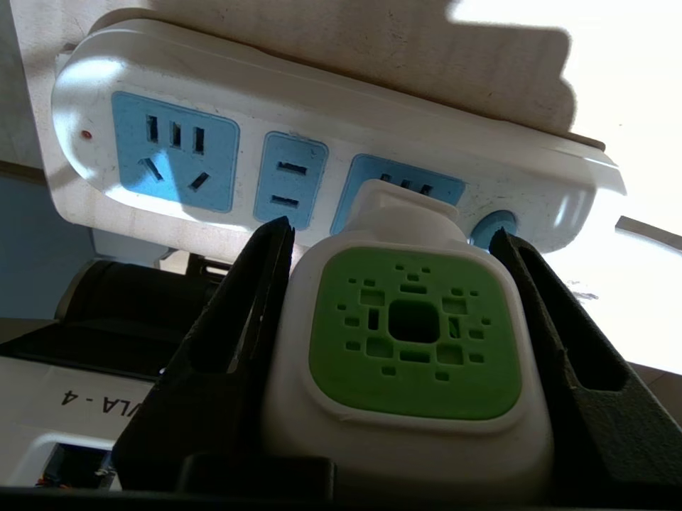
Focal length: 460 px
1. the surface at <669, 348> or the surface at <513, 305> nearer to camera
For the surface at <669, 348> versus the surface at <513, 305>, closer to the camera is the surface at <513, 305>.
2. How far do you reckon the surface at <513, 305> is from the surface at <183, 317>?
The surface at <183, 317> lies at a distance from the surface at <513, 305> of about 428 millimetres.
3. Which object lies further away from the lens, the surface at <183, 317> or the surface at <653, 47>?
As for the surface at <183, 317> and the surface at <653, 47>, the farther away is the surface at <183, 317>.
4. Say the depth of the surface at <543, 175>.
Seen from the camera, the surface at <543, 175> lies at a depth of 145 millimetres.
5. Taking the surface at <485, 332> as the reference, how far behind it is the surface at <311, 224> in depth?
Taking the surface at <485, 332> as the reference, the surface at <311, 224> is farther away by 84 millimetres.
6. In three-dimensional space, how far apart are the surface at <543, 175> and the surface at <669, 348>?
The distance from the surface at <543, 175> to the surface at <669, 348> is 140 millimetres.
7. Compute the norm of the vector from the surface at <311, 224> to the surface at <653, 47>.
The distance separating the surface at <311, 224> and the surface at <653, 47> is roughly 121 millimetres.
